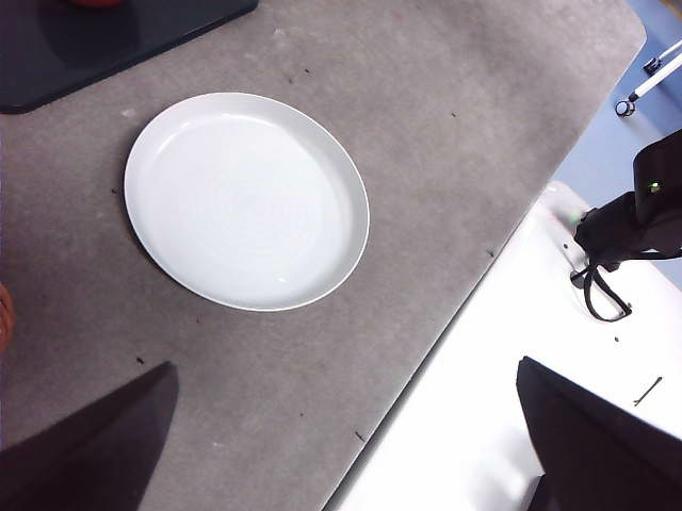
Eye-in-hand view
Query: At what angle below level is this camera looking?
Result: roughly 58°
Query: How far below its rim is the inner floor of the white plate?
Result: roughly 13 millimeters
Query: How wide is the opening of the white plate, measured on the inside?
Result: roughly 176 millimeters
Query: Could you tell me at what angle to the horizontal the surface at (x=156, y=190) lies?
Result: roughly 17°
